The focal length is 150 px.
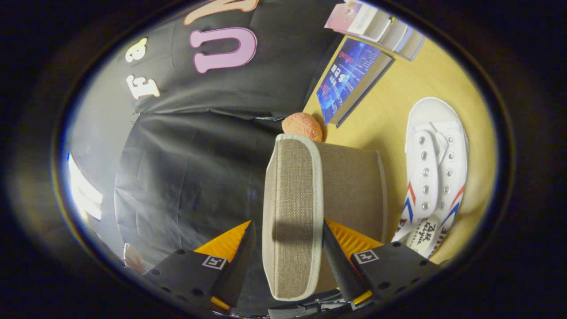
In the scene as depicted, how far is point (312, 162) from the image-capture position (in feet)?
0.44

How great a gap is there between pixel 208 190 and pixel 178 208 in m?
0.23

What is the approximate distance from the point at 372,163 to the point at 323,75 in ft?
1.42

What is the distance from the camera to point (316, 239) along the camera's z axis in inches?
4.50

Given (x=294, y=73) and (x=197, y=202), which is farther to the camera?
(x=197, y=202)

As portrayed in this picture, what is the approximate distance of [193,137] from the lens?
2.434 feet

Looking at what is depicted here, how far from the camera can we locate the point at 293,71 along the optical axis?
496 millimetres

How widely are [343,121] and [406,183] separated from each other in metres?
0.21

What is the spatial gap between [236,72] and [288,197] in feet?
2.25

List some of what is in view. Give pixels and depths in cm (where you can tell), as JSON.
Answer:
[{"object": "box lid", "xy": [292, 217], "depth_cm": 12.1}, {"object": "counter", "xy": [398, 102], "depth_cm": 14.3}, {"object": "white canvas shoe", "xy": [436, 173]}, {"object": "blue-covered book", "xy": [350, 79], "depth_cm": 21.9}]

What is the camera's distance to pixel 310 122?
0.39 meters

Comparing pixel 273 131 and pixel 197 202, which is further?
pixel 273 131

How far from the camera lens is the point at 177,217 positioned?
562 millimetres

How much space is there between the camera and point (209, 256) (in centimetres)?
6.4

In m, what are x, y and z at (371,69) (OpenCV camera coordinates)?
(0.143, -0.186, 0.161)

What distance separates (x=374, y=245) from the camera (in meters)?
0.08

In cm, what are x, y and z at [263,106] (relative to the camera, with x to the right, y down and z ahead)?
(-13.2, -37.6, 75.0)

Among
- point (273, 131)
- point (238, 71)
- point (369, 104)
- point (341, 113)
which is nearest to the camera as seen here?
point (369, 104)
